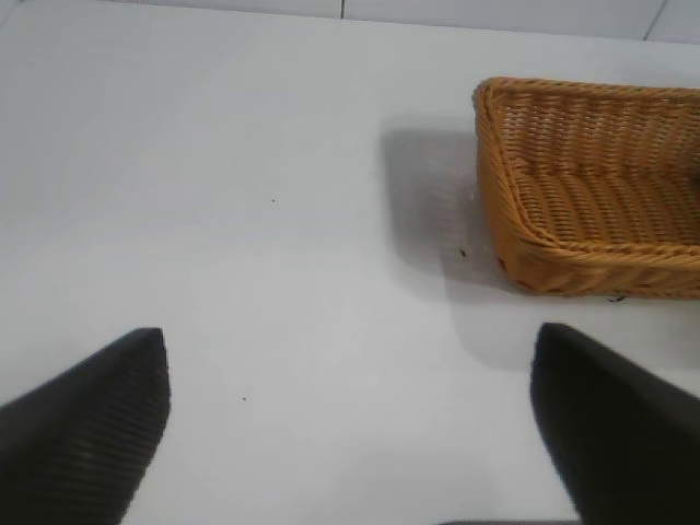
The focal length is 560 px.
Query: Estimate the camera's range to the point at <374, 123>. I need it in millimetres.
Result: Somewhere near 574 mm.
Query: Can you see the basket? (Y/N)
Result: Y
